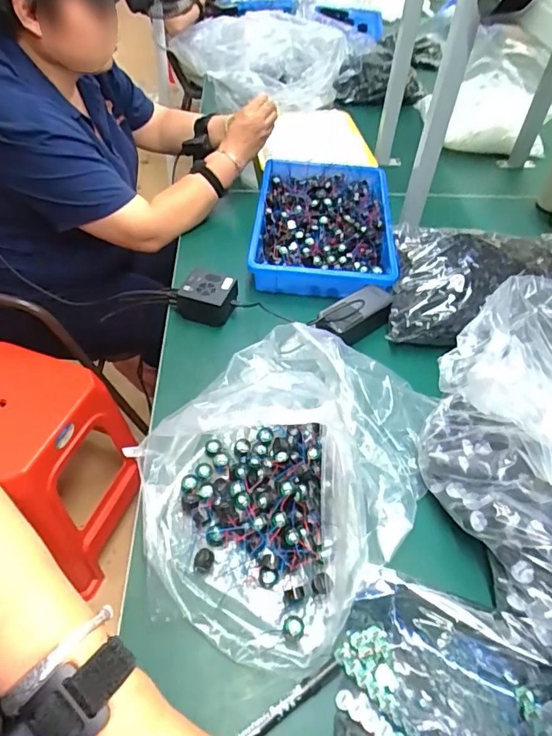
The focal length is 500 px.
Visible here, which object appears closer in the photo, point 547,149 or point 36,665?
point 36,665

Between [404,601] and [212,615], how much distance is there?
19.6 centimetres

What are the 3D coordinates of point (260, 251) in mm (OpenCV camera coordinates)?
(-28, -210, 898)

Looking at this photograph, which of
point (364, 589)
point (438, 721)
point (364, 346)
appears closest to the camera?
point (438, 721)

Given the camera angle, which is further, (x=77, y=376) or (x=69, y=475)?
(x=69, y=475)

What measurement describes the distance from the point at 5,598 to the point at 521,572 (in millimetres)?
455

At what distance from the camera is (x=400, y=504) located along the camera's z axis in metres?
0.566

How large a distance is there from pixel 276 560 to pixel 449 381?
0.260 metres

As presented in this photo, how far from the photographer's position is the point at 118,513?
1253 mm

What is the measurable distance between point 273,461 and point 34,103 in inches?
29.23

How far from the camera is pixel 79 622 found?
26.1cm

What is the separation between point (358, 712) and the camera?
45.6 cm

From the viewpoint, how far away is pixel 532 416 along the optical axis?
494 millimetres

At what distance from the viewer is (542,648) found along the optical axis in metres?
0.454

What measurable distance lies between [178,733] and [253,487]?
335 mm

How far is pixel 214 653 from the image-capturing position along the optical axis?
0.486 meters

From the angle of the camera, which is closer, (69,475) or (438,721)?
(438,721)

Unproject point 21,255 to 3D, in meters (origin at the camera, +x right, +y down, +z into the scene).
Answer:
(-0.515, -0.228, 1.005)

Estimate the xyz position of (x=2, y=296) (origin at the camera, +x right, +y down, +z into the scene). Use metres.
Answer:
(-0.563, -0.148, 1.020)

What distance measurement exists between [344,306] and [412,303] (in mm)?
104

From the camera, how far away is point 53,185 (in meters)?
0.874

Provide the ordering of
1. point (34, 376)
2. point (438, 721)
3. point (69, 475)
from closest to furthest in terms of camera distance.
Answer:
1. point (438, 721)
2. point (34, 376)
3. point (69, 475)

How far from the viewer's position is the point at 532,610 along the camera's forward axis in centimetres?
48.0
